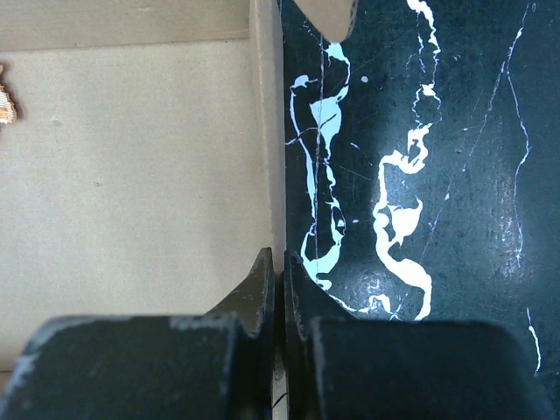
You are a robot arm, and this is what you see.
point 77,41 distance from lens (mm) ... 157
sensor-to-point 343,300 distance (mm) ... 179
real distance point 226,77 to point 77,41 (mm) ... 71
estimated 3D distance, point 87,147 to point 435,94 (mm) ... 168
